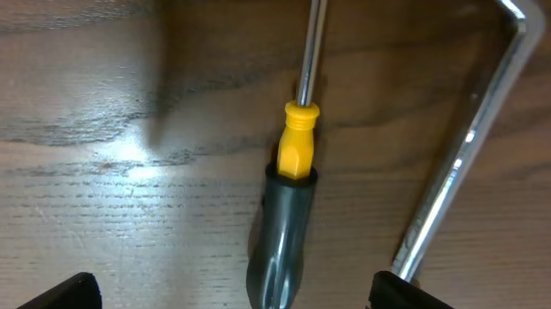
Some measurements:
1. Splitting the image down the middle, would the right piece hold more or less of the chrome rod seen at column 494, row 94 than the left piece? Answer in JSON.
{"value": "more"}
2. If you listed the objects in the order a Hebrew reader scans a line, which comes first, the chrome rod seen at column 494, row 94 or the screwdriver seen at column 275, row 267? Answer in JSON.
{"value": "the chrome rod"}
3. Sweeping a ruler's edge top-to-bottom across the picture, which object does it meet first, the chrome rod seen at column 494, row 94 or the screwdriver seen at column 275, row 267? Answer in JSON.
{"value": "the chrome rod"}
